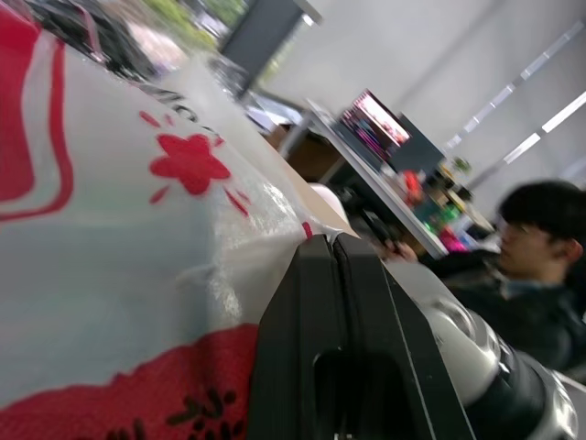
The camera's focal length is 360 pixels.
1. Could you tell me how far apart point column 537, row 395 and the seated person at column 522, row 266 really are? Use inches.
33.4 inches.
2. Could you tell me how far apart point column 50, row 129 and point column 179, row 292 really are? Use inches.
2.1 inches.
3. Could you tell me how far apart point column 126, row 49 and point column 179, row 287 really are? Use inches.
17.1 inches.
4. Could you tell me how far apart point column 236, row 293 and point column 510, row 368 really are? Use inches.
6.7 inches.
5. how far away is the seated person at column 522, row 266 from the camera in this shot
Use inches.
35.5 inches.
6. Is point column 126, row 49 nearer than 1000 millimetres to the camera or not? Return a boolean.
True
